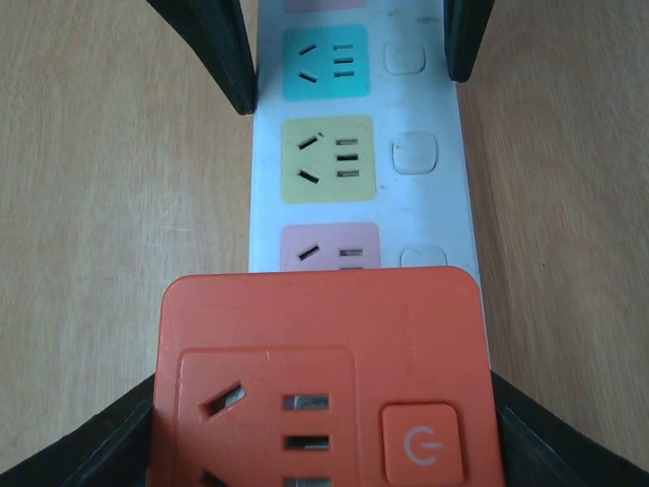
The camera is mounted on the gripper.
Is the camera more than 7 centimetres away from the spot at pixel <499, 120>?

yes

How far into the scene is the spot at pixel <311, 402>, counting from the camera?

about 6.8 centimetres

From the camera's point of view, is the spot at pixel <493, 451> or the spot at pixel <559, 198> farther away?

the spot at pixel <559, 198>

